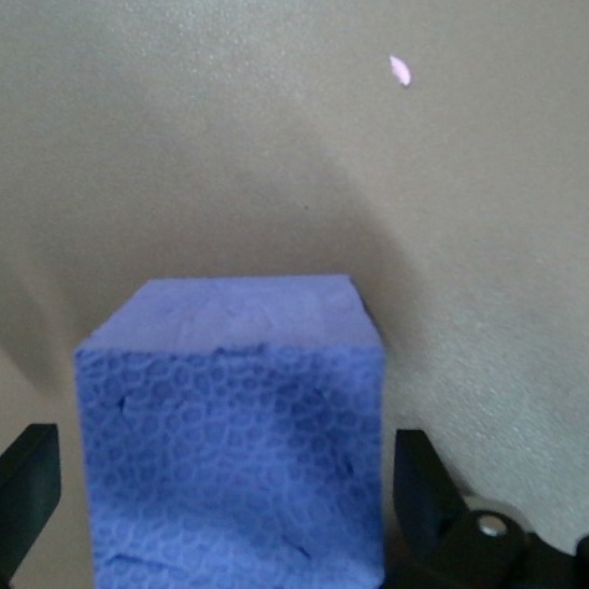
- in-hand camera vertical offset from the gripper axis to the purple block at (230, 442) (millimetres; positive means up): 28
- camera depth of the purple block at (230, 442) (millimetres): 110
